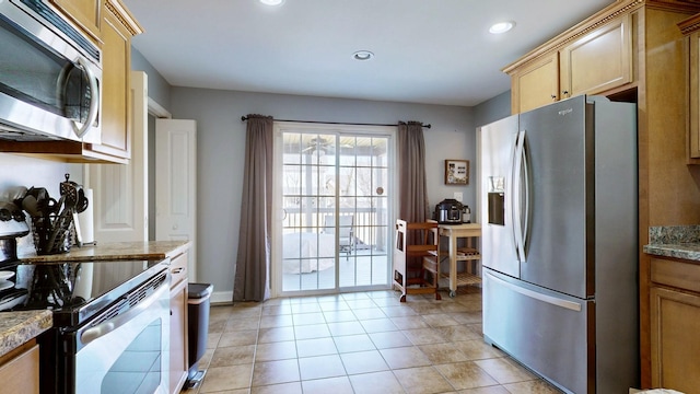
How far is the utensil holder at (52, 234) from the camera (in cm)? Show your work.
Endpoints: (31, 223), (72, 223)
True span: about 22.4 cm
Apparent span = 72 - 31 = 41 px
Focal length: about 330 px
Depth = focal length * true span / apparent span = 330 * 22.4 / 41 = 180.3 cm
